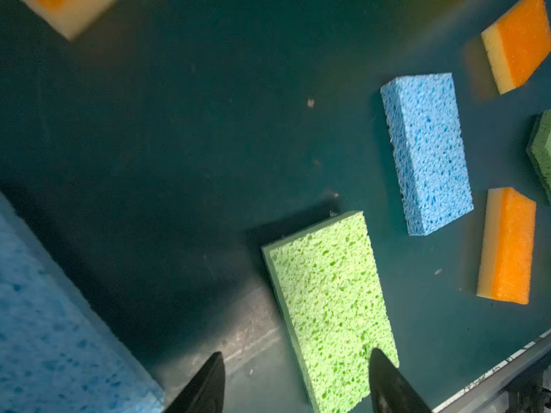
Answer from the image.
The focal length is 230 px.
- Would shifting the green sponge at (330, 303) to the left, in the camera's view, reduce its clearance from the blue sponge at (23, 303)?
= yes
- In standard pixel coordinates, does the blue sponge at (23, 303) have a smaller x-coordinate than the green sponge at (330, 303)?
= yes
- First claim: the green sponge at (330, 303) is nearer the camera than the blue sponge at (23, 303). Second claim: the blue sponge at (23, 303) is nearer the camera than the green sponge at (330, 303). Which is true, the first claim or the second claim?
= the second claim
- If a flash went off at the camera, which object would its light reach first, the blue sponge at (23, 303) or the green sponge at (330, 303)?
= the blue sponge
